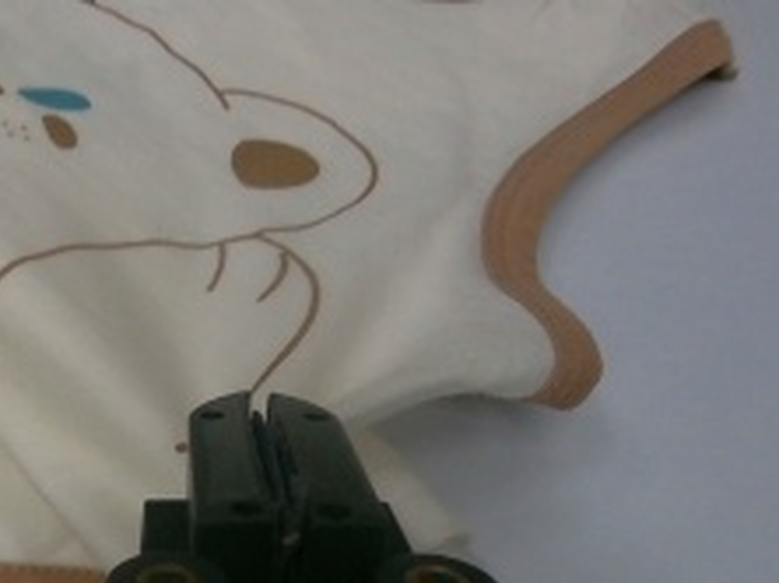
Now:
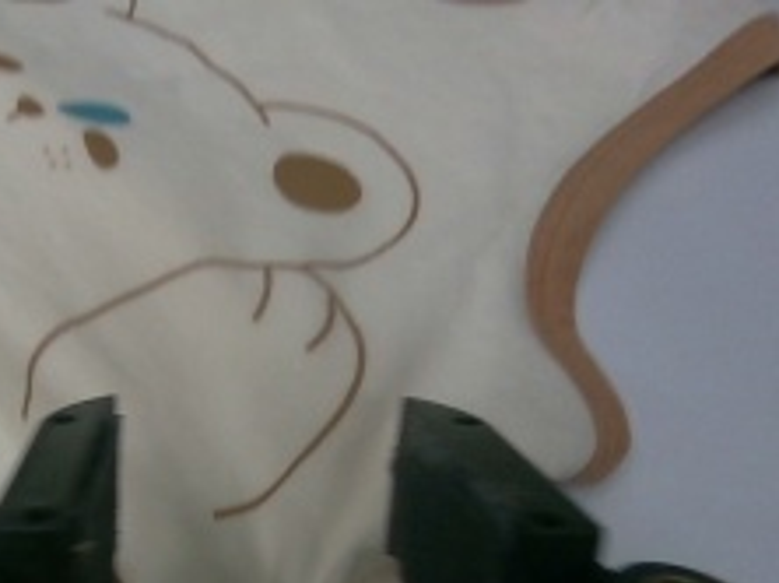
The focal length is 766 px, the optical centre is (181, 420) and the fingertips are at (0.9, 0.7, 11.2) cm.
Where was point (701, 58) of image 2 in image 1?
[646, 61]
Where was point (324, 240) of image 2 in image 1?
[281, 210]
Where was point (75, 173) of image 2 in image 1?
[32, 156]
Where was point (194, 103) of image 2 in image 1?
[155, 88]
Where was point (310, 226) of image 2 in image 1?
[267, 200]
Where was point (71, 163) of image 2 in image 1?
[31, 140]
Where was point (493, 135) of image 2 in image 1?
[449, 116]
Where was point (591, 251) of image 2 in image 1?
[547, 221]
